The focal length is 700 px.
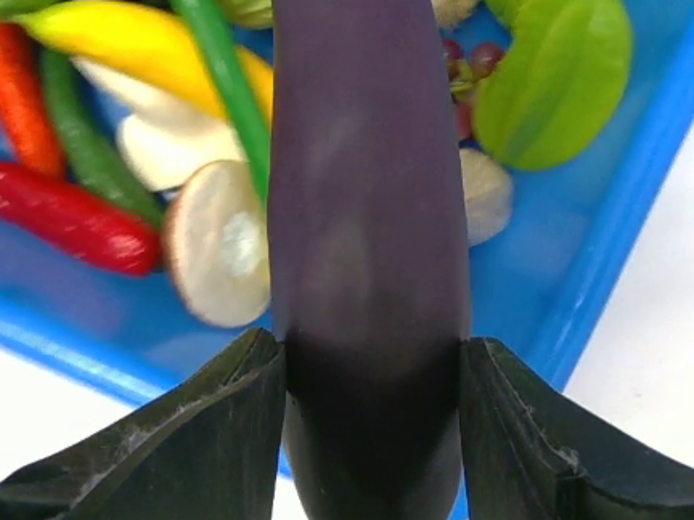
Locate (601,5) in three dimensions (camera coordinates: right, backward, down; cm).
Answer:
(10.1, -26.8, -10.1)

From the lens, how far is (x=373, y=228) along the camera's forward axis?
137mm

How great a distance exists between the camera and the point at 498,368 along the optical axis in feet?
0.372

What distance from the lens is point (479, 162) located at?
33.4 centimetres

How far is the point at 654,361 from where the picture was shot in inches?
15.10

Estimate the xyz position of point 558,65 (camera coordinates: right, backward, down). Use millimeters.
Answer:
(86, -276, -79)

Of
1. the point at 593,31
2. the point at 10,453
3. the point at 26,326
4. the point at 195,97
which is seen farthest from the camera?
the point at 10,453

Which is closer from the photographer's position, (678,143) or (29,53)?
(678,143)

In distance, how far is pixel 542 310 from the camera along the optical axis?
0.259 m

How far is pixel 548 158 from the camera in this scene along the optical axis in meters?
0.311

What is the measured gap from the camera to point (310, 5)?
142mm

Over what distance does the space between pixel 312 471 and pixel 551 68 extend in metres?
0.199

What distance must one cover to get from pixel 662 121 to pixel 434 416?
0.546ft

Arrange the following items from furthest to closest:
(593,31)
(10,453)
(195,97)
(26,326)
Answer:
1. (10,453)
2. (195,97)
3. (593,31)
4. (26,326)

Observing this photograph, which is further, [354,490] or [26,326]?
[26,326]

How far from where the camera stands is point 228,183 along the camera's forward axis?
32.1 cm

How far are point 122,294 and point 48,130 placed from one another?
94mm

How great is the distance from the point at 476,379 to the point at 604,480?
4.7 cm

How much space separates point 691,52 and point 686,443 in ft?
0.786

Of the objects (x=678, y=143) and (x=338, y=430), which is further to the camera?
(x=678, y=143)

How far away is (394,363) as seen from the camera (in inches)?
5.47

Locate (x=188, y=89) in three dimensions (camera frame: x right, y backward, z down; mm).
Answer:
(-69, -308, -75)

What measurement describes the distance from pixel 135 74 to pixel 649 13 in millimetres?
216
